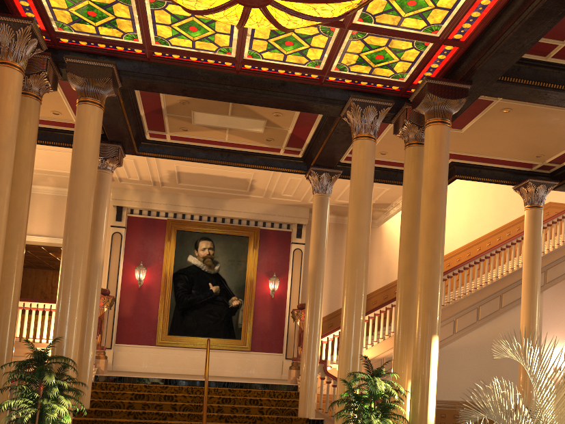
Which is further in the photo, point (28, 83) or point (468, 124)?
point (468, 124)

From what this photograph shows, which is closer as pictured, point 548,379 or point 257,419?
point 548,379

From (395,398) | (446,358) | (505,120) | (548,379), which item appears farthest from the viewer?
(446,358)

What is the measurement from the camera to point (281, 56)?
874cm

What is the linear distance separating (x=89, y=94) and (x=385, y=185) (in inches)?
305

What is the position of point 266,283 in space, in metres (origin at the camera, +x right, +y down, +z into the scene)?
(-0.43, 1.98, 16.52)

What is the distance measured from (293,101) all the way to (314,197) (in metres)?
3.17

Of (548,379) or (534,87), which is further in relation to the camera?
(534,87)

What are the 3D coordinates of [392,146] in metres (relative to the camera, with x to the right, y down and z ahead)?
(2.09, -1.23, 11.65)

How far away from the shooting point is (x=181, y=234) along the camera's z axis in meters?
16.5

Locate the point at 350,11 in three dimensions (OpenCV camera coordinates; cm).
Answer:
(77, -231, 745)

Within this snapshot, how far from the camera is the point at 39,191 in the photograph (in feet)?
54.3

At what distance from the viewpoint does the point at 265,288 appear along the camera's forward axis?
54.1ft

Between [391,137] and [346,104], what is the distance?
2.26 meters

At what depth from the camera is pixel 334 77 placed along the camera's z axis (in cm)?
908

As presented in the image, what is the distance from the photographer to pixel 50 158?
14.2 metres

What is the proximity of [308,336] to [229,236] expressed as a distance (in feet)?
19.3

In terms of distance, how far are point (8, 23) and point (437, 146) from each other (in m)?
5.57

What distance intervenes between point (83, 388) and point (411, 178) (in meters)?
6.84

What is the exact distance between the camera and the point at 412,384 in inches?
299

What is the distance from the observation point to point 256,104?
378 inches

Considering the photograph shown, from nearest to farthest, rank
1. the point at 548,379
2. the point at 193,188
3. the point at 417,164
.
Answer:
the point at 548,379 < the point at 417,164 < the point at 193,188

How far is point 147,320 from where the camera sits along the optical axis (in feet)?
52.0
